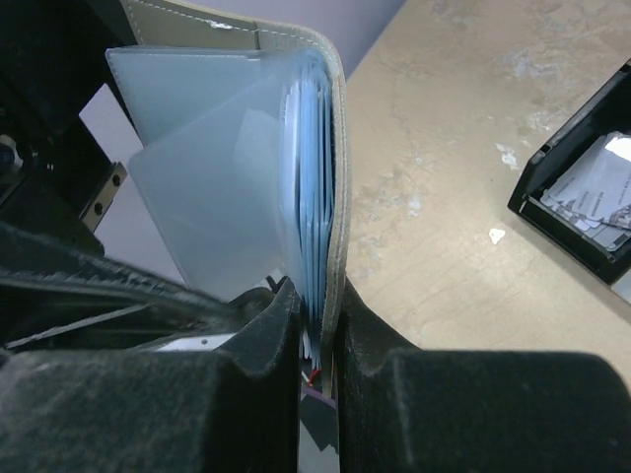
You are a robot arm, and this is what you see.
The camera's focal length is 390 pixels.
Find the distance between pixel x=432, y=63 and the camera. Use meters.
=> Its depth is about 0.533 m.
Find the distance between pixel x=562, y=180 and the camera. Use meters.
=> Its depth is about 0.395 m.
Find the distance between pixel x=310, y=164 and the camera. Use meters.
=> Its depth is about 0.096 m.
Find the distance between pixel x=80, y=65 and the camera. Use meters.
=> Its depth is about 0.164 m.
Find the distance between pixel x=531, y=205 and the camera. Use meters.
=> Its depth is about 0.383 m.
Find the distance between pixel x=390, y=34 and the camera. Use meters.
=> Its depth is about 0.585 m.
